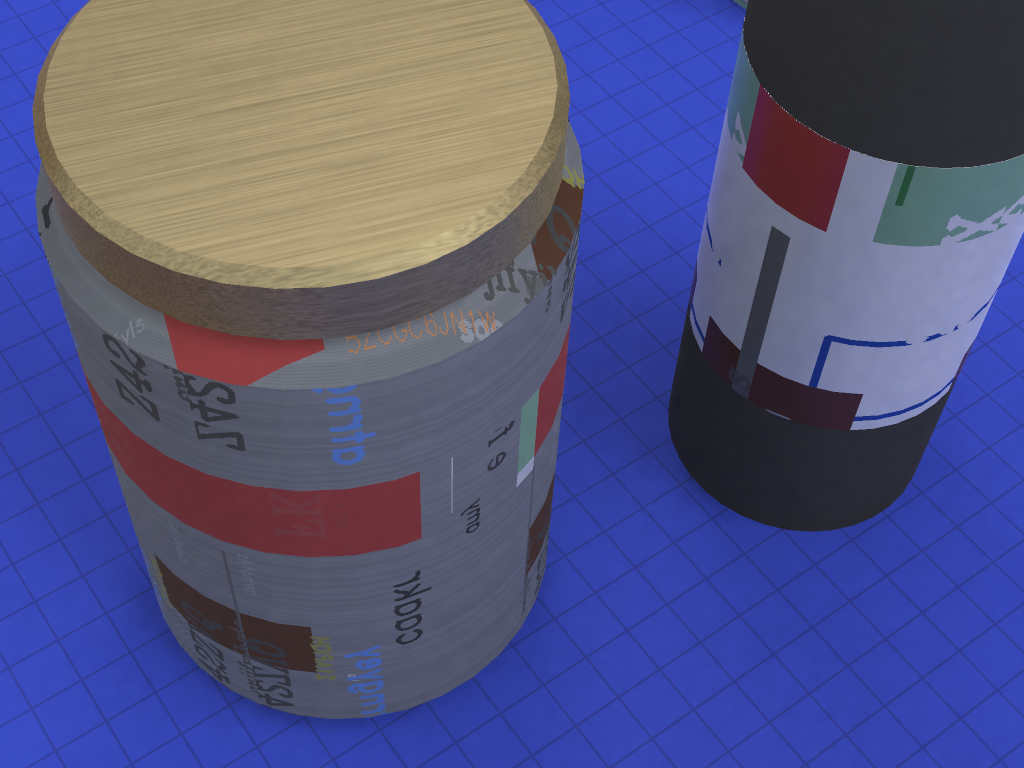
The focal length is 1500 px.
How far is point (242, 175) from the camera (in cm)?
21.0
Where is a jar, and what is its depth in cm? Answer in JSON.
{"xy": [321, 322], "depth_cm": 20.7}
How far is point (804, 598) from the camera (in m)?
0.329
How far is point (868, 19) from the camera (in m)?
0.230
